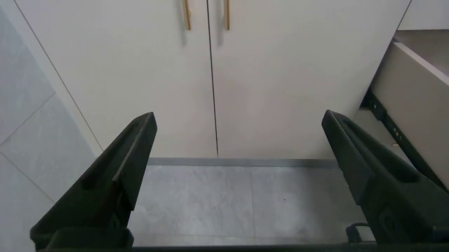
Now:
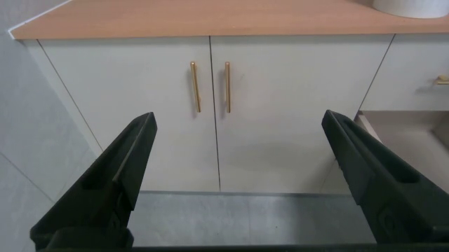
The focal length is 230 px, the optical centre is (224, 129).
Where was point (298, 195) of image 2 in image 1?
[308, 165]
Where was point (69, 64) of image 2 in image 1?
out of view
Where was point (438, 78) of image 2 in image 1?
out of view
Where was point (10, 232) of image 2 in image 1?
out of view
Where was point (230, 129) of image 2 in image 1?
[229, 62]
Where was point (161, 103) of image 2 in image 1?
[141, 20]
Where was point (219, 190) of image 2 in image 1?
[216, 155]
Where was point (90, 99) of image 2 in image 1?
[47, 14]
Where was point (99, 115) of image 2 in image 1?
[62, 41]
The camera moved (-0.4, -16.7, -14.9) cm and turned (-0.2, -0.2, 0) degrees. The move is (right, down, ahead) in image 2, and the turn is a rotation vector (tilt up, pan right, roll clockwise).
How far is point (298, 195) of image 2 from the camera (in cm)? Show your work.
Match in image 1: (308, 165)
Lens distortion: small
Without the rotation = (308, 165) rotated by (0.2, 0.2, 0) degrees = (309, 164)
Parallax in y = 164 − 195 = -31 px
Pixels from centre = 164 − 129 = 35 px
Depth = (focal length × move down − pixels from centre × move ahead) / parallax = (230 × (-16.7) − 35 × (-14.9)) / (-31) = (-3841 − (-521.5)) / (-31) = -3319.5 / (-31) = 107.1 cm
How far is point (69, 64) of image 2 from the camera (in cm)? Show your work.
Match in image 1: out of view, so can't triangulate
Estimated depth ≈ 56.1 cm
